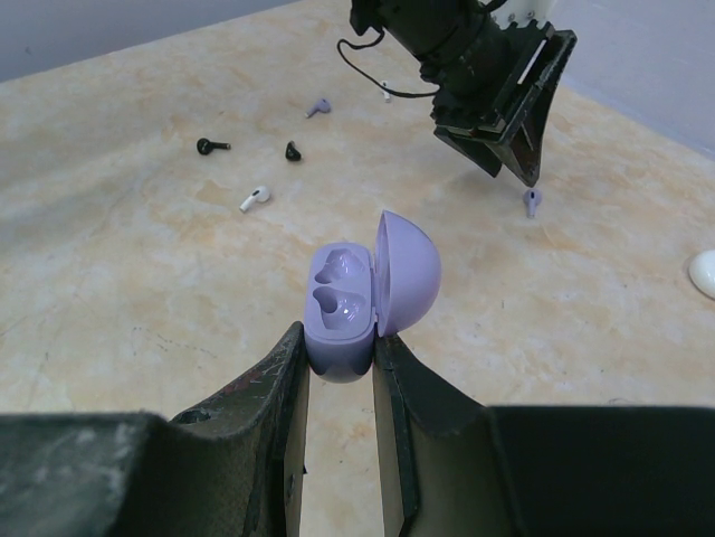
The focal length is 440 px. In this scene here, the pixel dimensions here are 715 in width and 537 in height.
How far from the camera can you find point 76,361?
30.2 cm

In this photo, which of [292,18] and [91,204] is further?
[292,18]

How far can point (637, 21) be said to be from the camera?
487 millimetres

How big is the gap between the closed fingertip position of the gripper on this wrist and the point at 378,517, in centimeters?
15.9

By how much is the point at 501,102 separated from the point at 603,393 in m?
0.22

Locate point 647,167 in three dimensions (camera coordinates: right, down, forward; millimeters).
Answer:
(312, -113, 466)

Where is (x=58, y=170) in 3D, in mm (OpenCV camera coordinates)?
(-292, -99, 424)

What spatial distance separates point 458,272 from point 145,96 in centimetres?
41.6

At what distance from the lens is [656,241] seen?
15.65 inches

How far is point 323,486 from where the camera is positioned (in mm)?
260

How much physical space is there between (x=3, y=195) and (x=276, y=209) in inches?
9.97

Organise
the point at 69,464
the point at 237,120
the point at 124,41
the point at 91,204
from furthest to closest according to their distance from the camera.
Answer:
1. the point at 124,41
2. the point at 237,120
3. the point at 91,204
4. the point at 69,464

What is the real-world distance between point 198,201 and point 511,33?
0.30 metres

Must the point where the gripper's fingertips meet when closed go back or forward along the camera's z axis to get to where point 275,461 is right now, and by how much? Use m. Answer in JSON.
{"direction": "back", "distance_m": 0.074}

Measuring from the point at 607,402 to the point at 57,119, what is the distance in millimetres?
590

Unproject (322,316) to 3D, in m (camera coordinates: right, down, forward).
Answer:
(-0.010, 0.013, 0.128)

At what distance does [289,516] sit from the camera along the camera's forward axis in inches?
3.62

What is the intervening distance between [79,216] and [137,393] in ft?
0.63

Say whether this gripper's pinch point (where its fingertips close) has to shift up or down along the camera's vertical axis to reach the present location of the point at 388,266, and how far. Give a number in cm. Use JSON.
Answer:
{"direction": "up", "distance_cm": 2.2}

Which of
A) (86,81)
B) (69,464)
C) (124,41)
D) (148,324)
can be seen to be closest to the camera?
(69,464)

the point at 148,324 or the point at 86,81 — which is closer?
the point at 148,324

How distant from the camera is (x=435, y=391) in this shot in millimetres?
88

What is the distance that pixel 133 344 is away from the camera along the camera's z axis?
0.31m

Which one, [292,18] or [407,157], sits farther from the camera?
[292,18]

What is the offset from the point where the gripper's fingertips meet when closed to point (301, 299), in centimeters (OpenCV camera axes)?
(-4.0, 0.1, 19.3)

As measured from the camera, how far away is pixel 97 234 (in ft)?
1.23

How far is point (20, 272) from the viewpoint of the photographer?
347 millimetres
